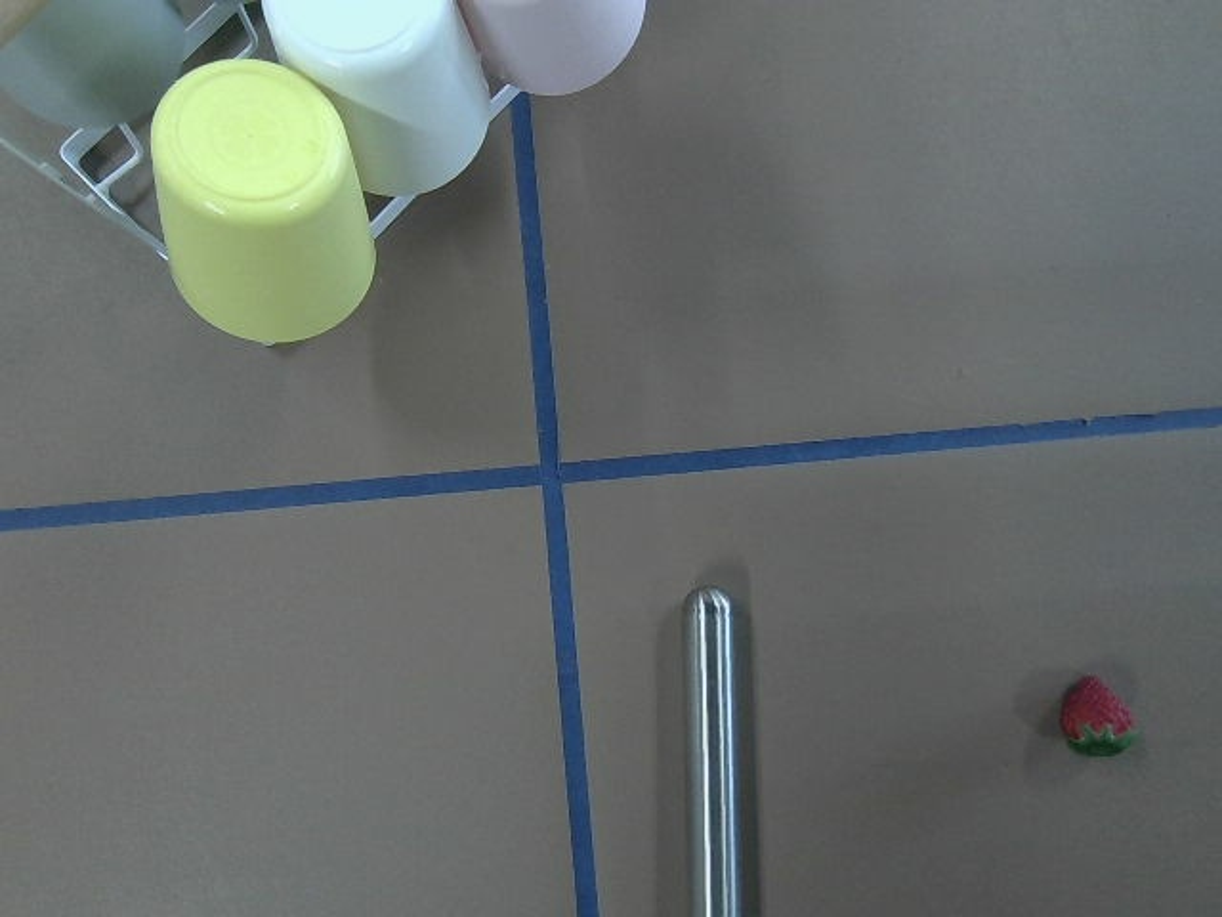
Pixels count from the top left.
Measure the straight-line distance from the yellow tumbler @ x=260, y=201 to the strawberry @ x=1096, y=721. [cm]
41 centimetres.
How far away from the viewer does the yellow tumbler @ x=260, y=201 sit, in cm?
27 centimetres.
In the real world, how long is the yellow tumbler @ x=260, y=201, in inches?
4 inches.
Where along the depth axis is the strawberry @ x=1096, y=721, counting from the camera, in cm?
40 centimetres.
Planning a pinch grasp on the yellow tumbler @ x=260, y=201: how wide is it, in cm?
6 centimetres.
